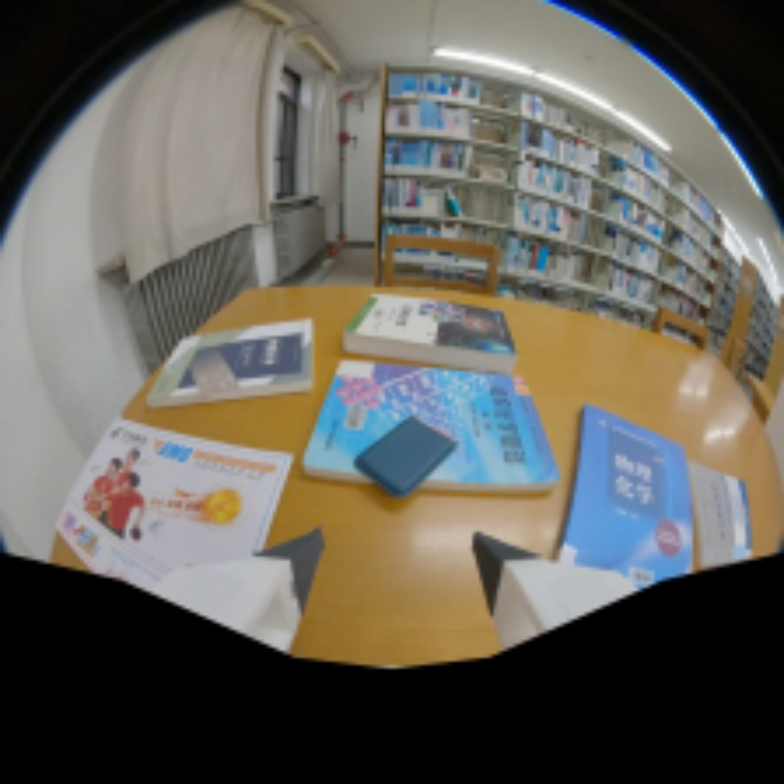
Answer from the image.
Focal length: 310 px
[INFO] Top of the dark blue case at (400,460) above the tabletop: 0.9in
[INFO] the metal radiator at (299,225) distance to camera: 107.1in
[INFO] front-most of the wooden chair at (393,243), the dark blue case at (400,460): the dark blue case
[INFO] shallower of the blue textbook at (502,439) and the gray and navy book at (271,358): the blue textbook
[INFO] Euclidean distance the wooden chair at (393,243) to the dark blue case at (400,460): 33.7in
